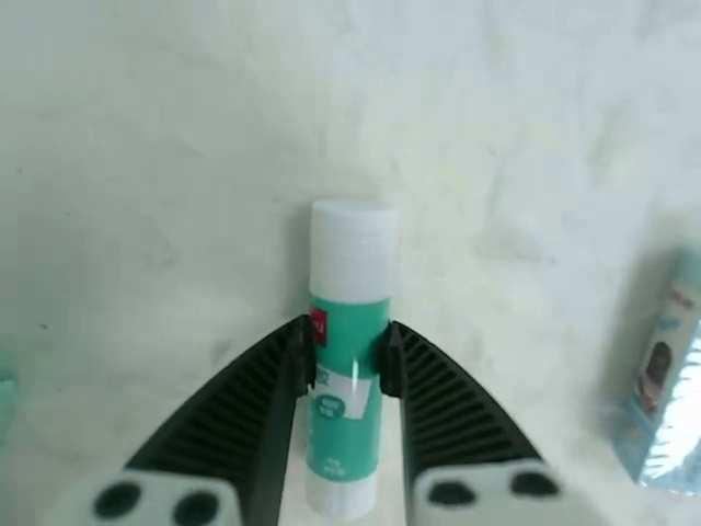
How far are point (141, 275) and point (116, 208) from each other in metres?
0.021

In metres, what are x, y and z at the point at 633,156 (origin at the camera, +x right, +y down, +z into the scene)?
(0.075, -0.030, 0.138)

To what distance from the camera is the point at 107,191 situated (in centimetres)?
14.0

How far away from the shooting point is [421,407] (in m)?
0.100

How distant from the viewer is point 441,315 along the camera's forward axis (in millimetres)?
152

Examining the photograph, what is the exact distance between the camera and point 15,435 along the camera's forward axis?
16.3 centimetres

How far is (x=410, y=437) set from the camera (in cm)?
9.3

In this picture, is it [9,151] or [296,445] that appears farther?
[296,445]

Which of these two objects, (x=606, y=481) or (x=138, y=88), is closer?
(x=138, y=88)

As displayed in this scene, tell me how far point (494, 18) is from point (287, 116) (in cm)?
5.9

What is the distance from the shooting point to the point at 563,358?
156 millimetres

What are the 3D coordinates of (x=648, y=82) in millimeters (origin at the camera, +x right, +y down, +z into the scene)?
(76, -48, 132)

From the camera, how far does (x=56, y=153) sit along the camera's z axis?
13.7cm

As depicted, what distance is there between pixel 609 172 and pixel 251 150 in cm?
10.0

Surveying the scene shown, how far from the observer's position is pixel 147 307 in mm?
150

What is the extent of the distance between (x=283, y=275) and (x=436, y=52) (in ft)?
0.247

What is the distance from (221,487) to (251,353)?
41mm

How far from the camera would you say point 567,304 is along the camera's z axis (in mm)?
151

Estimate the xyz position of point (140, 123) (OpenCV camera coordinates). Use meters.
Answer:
(-0.060, -0.038, 0.134)

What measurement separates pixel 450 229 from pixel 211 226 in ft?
0.228
